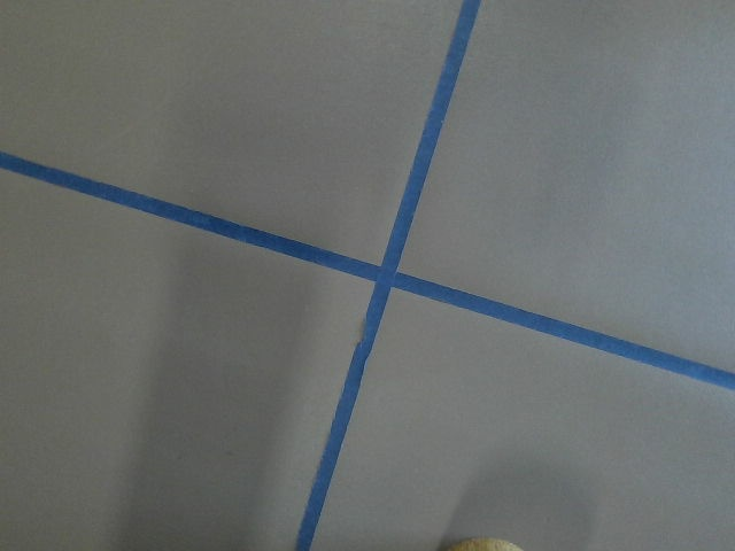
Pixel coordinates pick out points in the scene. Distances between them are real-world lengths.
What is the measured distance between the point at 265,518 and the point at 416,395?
0.414 ft

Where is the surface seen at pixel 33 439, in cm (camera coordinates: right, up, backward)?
(-21.7, -10.7, -34.3)

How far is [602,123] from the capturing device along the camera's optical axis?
0.32 meters

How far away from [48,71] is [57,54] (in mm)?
12

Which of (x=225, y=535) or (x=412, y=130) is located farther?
(x=225, y=535)

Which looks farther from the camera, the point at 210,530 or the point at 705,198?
the point at 210,530

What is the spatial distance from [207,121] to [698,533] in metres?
0.40

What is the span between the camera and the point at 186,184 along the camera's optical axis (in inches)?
12.93

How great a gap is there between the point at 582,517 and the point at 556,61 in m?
0.28

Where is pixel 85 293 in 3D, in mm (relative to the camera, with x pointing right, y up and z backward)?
(-179, -12, -335)

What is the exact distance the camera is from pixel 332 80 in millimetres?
322

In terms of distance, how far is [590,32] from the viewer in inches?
12.40

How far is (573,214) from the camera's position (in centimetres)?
32.3

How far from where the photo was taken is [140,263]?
1.091 feet

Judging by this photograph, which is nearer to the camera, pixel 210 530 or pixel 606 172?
pixel 606 172

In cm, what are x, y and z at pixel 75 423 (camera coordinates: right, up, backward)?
(-18.9, -9.6, -34.1)

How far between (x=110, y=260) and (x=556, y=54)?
0.30 meters

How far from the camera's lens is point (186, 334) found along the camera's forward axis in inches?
13.19

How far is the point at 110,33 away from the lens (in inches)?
12.72

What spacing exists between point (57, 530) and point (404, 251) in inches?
11.47

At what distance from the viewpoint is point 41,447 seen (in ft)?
1.12
